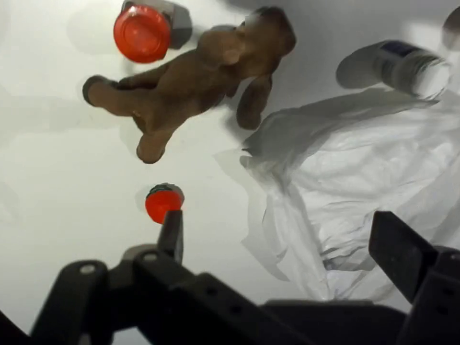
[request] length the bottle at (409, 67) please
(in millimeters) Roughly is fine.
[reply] My estimate is 85 millimetres.
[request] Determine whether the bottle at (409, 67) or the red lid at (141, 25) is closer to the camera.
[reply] The red lid, by the look of it.
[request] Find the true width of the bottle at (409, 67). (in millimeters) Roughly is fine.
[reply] I'd put it at 45 millimetres.
